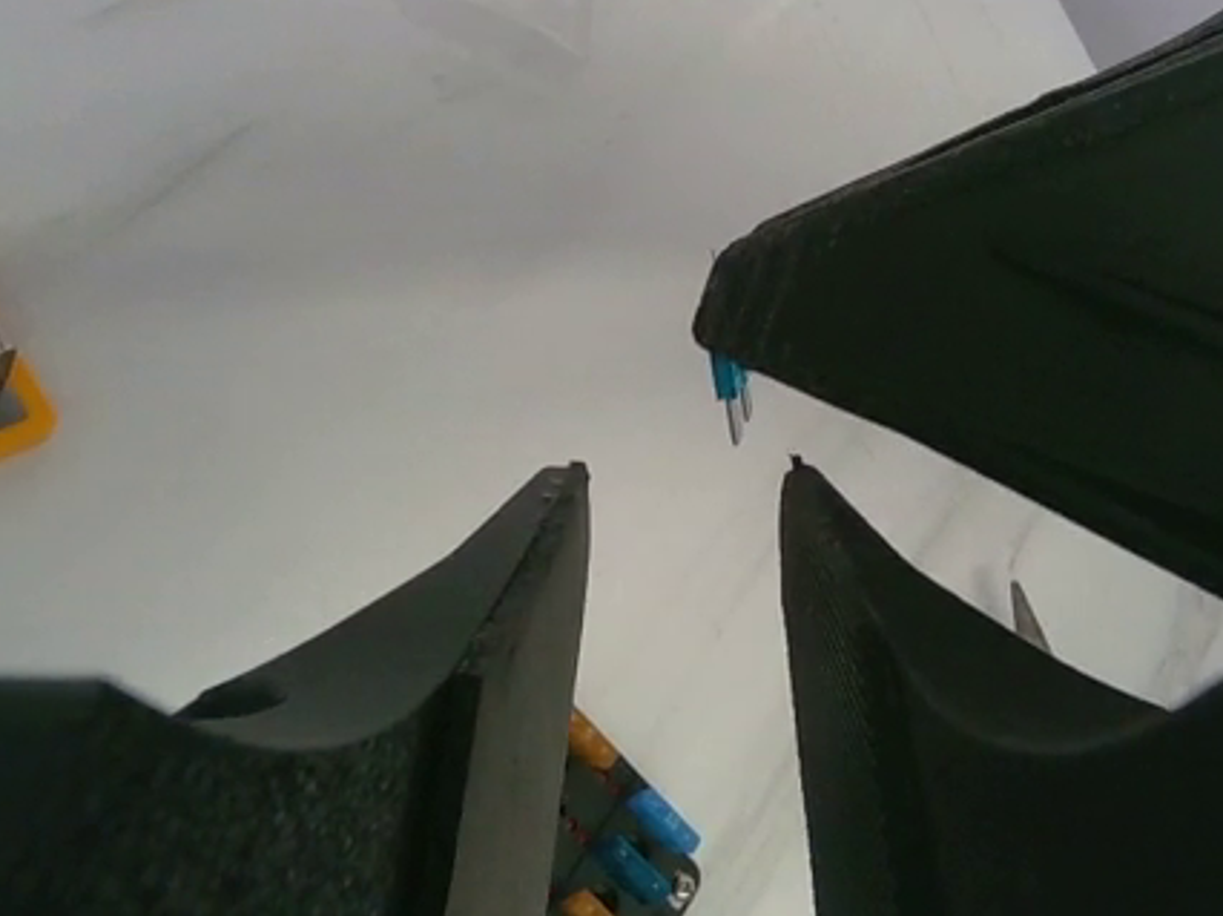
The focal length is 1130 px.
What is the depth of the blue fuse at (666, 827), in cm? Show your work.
Actual size: about 1.9 cm
Opposite edges: (634, 795), (691, 852)
Apparent size = sqrt((691 - 634)^2 + (852 - 795)^2) = 81 px
Distance from the camera = focal length * actual size / apparent size = 1130 * 1.9 / 81 = 26.5 cm
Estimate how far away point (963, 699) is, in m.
0.075
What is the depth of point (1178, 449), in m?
0.118
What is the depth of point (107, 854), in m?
0.040
